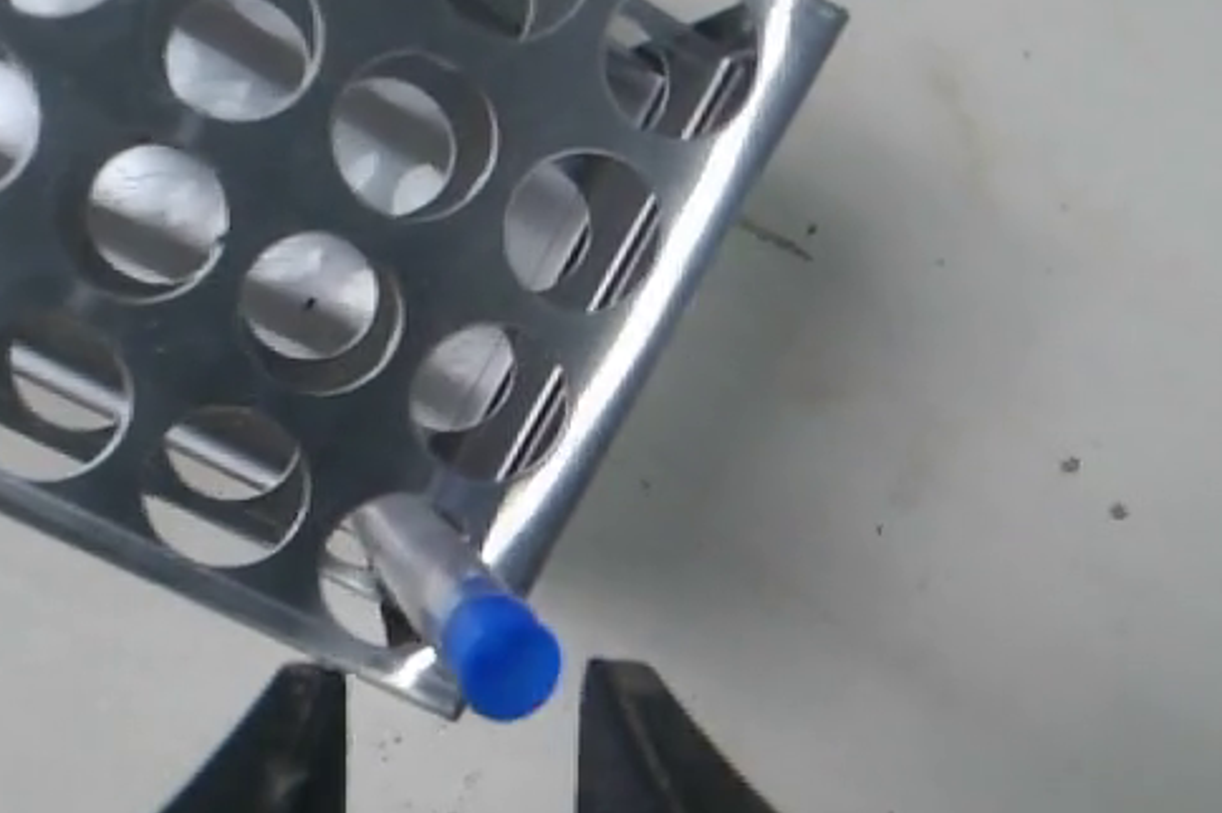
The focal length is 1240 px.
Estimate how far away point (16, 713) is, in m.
0.251
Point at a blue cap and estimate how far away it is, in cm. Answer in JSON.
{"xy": [503, 655], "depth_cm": 13.6}
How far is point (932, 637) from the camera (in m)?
0.276
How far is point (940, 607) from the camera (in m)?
0.275
